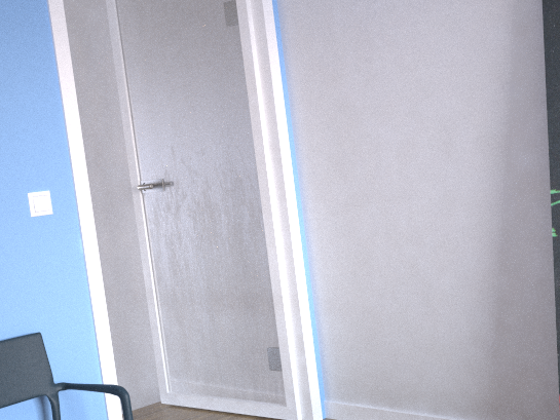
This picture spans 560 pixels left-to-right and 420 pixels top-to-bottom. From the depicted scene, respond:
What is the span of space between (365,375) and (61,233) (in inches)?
55.1

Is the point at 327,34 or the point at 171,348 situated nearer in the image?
the point at 327,34

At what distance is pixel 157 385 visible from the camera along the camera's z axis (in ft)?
16.0

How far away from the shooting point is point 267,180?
3.87 meters

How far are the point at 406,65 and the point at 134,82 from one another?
1539mm

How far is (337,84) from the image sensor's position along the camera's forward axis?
367 cm

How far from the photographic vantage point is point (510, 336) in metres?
3.21

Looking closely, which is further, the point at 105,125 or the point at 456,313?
the point at 105,125

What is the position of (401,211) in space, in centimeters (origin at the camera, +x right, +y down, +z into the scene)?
(47, 0, 351)

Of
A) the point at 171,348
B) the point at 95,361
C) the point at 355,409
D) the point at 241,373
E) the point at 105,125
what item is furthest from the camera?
the point at 105,125

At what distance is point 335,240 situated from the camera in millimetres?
3788

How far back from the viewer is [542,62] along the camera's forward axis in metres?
2.99

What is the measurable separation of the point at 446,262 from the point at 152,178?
1641mm

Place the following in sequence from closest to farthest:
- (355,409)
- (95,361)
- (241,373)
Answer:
(95,361), (355,409), (241,373)

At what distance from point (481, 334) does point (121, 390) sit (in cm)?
133

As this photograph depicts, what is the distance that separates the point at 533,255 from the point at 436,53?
0.81 metres

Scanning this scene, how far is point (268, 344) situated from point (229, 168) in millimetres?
794

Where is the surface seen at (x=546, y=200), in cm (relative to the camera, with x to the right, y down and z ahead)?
(90, -3, 304)

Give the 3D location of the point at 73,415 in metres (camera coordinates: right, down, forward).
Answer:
(-0.71, 0.70, 3.13)

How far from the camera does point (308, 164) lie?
3848 millimetres

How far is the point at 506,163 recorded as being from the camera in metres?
3.14

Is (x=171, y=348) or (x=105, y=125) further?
(x=105, y=125)

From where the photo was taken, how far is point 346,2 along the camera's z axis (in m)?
3.59
